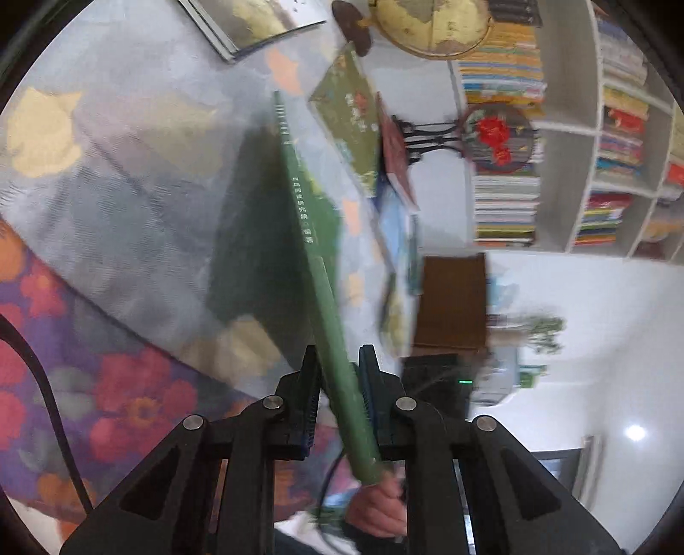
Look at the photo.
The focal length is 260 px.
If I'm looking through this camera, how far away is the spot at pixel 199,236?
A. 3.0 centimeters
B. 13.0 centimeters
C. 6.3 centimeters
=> B. 13.0 centimeters
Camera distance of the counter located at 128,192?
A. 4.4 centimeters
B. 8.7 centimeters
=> B. 8.7 centimeters
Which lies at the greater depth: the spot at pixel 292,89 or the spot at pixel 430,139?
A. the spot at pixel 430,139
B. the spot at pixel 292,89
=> A. the spot at pixel 430,139
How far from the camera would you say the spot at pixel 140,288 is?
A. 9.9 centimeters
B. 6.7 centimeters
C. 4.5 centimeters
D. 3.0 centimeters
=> A. 9.9 centimeters
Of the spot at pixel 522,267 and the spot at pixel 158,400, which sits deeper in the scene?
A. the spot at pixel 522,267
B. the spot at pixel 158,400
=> A. the spot at pixel 522,267
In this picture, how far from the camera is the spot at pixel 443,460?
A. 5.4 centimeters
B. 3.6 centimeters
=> A. 5.4 centimeters
